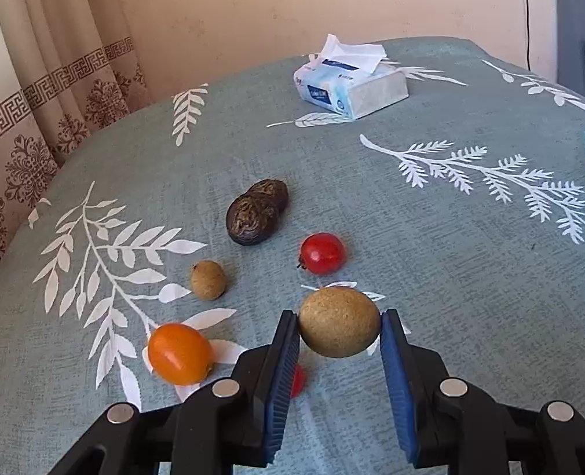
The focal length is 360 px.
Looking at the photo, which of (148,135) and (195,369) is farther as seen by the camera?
(148,135)

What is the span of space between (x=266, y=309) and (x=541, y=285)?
0.182 meters

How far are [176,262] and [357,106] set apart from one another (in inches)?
10.28

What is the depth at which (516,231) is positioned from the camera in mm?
221

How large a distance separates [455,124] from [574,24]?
4.652 feet

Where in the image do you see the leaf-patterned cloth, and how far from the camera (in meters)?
(459, 311), 0.192 meters

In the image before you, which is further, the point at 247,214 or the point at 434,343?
the point at 247,214

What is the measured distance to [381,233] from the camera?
10.15 inches

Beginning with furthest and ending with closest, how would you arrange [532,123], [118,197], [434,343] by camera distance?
[118,197], [532,123], [434,343]

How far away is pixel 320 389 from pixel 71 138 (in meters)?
0.681

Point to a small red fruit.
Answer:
[298,379]

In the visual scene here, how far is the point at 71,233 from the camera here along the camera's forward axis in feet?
1.181

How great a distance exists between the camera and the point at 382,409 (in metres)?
0.162

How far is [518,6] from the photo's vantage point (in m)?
1.010

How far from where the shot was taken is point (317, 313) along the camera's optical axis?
4.48 inches

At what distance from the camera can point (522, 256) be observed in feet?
0.671

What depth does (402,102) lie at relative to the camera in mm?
404

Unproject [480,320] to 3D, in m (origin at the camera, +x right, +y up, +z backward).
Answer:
(0.108, -0.050, -0.183)

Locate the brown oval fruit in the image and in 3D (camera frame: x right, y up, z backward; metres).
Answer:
[339, 322], at (0.015, -0.027, -0.111)

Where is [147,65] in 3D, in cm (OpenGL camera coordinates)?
(-51.3, 57.8, -105.2)
